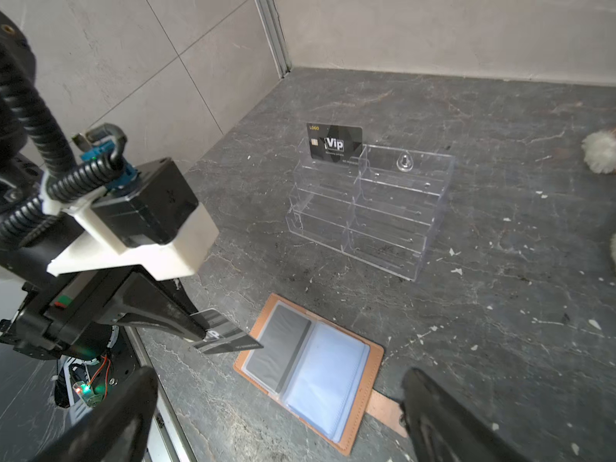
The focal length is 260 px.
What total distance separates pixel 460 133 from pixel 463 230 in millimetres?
177

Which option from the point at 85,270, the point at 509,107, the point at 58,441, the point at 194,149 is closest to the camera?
the point at 58,441

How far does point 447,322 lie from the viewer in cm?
30.1

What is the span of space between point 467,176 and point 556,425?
0.895ft

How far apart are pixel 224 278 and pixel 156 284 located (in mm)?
251

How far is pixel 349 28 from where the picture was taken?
617 millimetres

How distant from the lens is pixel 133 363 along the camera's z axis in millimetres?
369

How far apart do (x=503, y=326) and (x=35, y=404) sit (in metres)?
0.674

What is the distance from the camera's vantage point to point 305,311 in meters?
0.345

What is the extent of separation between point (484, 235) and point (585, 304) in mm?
101

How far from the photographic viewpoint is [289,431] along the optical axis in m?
0.280

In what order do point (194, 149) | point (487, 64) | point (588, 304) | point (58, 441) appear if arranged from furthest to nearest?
point (194, 149) > point (487, 64) > point (588, 304) > point (58, 441)

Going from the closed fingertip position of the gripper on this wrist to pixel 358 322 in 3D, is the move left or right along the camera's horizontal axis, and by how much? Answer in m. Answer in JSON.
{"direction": "right", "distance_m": 0.071}

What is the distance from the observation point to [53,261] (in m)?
0.130

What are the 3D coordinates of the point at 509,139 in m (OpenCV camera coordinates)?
(0.289, -0.124, 0.410)

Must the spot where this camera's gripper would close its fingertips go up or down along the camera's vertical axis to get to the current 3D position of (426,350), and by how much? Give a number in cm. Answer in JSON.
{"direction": "down", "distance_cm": 6.9}

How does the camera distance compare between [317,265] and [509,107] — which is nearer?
[317,265]

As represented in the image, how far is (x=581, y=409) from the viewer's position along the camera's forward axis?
0.243 meters

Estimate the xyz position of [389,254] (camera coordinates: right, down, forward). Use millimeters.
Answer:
(107, 30, 362)

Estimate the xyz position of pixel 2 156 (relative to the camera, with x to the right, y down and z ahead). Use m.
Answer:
(-0.163, -0.037, 0.121)

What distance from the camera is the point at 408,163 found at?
327mm

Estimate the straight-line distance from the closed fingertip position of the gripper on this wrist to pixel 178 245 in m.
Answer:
0.067

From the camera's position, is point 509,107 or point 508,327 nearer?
point 508,327

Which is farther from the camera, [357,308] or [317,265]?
[317,265]

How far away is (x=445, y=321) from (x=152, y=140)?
713 mm

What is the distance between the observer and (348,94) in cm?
60.1

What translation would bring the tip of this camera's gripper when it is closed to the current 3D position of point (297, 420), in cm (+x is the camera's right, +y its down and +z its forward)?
(-0.1, 14.4, 19.0)
